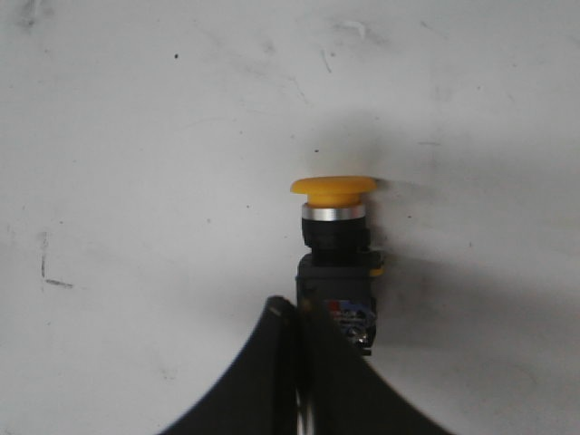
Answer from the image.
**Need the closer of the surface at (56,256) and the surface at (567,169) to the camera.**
Looks like the surface at (567,169).

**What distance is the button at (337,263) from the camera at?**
Its depth is about 19.6 cm.

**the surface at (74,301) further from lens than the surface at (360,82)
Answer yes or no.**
yes

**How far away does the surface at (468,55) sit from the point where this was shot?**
I'd estimate 20.6 cm.

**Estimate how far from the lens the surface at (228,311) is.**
Its depth is about 23.3 cm.

